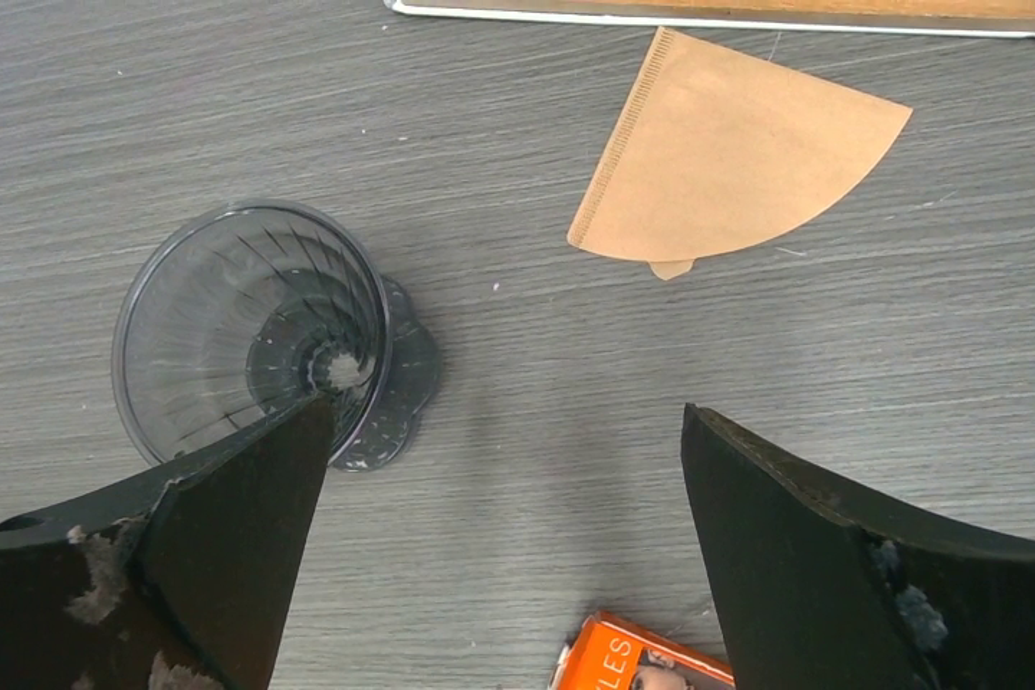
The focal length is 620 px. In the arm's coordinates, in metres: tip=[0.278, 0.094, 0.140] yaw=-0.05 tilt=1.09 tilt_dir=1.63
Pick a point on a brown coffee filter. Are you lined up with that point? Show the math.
Brown coffee filter: at (746, 143)
Spot straight below the gripper: (565, 441)
Error right in the image: about 0.083 m
Error up in the image: about 0.132 m
Image right, in the arm's axes = (cos(yaw), sin(yaw)) = (cos(-0.05), sin(-0.05)) = (0.999, -0.050)
Image up, in the arm's axes = (-sin(yaw), cos(yaw)) = (0.050, 0.999)
Move = error right * image right + error up * image up = 0.083 * (0.999, -0.050) + 0.132 * (0.050, 0.999) = (0.090, 0.128) m
Target = tip + move = (0.278, 0.094) + (0.090, 0.128) = (0.368, 0.222) m
Distance to move = sqrt(0.090^2 + 0.128^2) = 0.156 m
Lined up (within 0.02 m)? 0.156 >= 0.02, so no
